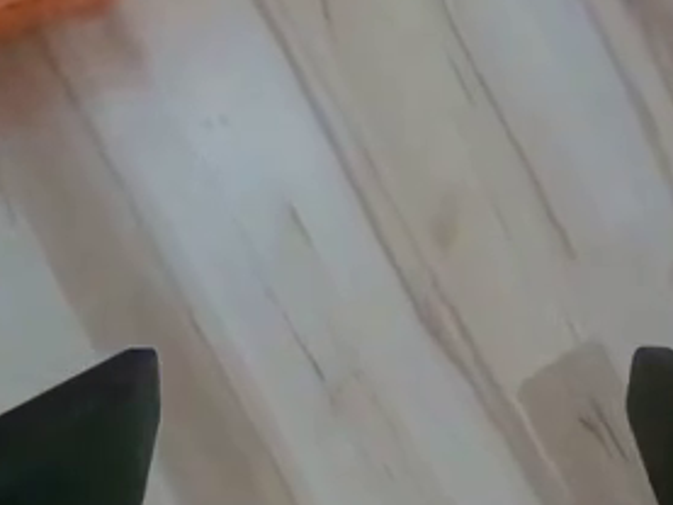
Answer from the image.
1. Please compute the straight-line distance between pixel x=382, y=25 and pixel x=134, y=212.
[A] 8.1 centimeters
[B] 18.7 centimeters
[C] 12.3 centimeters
[C] 12.3 centimeters
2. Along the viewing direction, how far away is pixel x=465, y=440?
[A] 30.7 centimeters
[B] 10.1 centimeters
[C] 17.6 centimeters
[A] 30.7 centimeters
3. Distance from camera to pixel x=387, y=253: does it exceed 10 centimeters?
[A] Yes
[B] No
[A] Yes
